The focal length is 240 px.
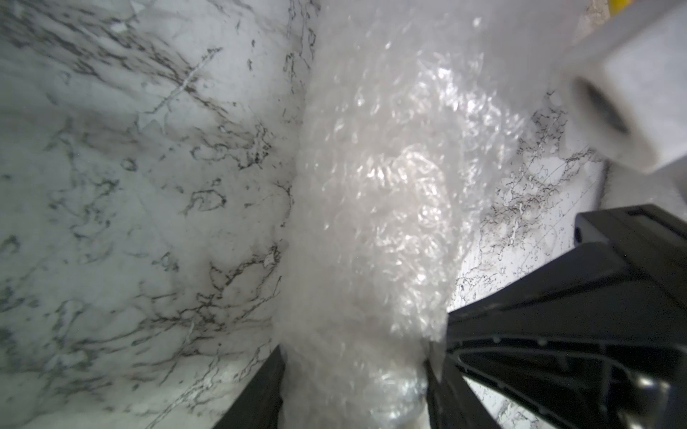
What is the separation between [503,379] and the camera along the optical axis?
0.093m

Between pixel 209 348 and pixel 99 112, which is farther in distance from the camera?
pixel 209 348

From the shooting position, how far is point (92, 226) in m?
0.081

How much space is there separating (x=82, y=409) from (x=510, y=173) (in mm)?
264

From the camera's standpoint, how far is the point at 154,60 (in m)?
0.084

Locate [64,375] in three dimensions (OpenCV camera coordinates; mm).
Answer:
(-97, 50, 81)

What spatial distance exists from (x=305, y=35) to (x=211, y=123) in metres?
0.056

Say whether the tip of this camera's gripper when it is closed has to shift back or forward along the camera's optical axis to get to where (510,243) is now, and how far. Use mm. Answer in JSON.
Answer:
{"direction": "forward", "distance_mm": 105}

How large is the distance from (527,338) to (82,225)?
0.507ft

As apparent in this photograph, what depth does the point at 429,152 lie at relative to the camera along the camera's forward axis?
0.069 m

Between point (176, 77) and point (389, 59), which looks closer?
point (389, 59)

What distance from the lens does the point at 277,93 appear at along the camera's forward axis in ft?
0.342

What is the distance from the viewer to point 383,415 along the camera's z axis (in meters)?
0.075

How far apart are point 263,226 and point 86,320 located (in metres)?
0.065

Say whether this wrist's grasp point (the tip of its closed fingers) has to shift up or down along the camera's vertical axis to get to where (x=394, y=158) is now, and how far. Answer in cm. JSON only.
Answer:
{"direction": "up", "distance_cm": 6.6}

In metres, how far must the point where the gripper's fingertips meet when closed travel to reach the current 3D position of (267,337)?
0.042

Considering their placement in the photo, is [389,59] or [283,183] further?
[283,183]

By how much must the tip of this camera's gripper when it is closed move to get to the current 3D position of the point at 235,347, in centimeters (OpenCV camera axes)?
(-5.1, 0.3, 1.1)

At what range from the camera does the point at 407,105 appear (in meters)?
0.066

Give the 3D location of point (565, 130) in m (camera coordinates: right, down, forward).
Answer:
(0.204, -0.077, 0.226)

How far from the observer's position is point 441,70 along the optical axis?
66 mm

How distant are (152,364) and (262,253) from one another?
0.182 feet

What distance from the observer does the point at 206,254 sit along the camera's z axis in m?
0.098

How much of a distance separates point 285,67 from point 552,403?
162 millimetres

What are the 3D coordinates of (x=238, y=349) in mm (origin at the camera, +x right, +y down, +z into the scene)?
(-49, 55, 107)
